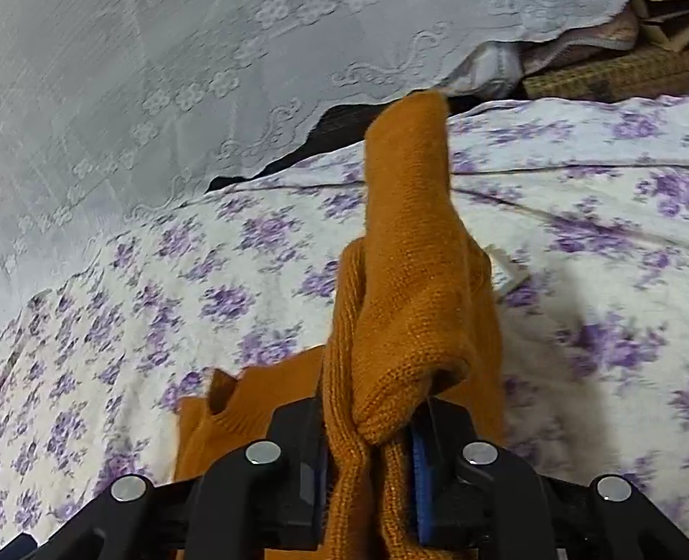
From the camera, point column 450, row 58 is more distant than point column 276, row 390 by 19.1 centimeters.
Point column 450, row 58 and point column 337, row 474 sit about 51.0 centimeters from each other.
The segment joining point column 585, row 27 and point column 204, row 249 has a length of 50.9 centimeters.
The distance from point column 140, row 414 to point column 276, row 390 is 13.8 centimeters.
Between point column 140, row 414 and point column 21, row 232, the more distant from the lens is point column 21, row 232.
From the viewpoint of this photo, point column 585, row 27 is 38.6 centimeters away.
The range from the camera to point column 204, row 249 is 49.0 centimeters.
